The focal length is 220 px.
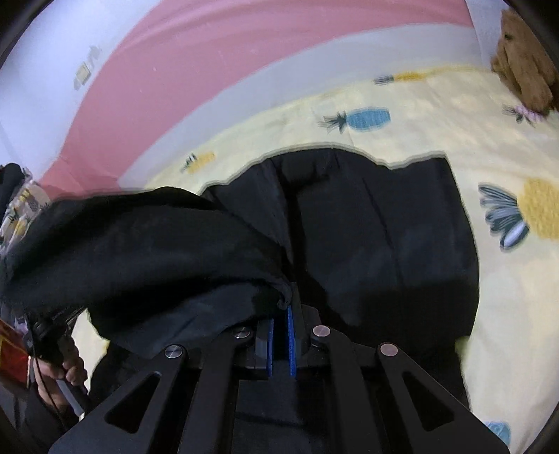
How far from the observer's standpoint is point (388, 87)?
0.459 meters

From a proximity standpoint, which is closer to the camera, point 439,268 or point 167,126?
point 439,268

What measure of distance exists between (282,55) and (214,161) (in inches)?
15.38

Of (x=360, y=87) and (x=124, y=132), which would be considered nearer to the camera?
(x=360, y=87)

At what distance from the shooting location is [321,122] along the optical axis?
486 mm

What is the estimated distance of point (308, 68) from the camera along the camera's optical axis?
20.72 inches

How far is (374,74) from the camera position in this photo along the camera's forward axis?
1.653 feet

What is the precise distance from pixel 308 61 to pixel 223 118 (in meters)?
0.344

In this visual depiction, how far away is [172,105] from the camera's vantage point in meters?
0.630

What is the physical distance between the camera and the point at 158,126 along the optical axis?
2.267ft

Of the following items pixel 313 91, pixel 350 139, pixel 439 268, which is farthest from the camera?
pixel 313 91

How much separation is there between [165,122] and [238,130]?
307mm

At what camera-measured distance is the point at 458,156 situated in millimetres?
232

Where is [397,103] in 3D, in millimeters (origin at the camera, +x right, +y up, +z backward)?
(279, 294, -401)

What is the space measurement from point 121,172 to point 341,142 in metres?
1.019

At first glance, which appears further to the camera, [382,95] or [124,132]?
[124,132]

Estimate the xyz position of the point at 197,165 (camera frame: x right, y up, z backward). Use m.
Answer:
(-0.273, 0.207, -0.675)

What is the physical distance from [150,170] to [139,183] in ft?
0.419

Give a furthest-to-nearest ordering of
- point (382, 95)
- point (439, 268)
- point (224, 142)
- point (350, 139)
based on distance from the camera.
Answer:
1. point (224, 142)
2. point (382, 95)
3. point (350, 139)
4. point (439, 268)

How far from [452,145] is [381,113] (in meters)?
0.201

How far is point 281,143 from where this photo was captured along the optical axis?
504 mm

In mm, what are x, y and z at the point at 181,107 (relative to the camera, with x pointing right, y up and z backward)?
(-344, 427, -638)

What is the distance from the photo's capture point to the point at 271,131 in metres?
0.578
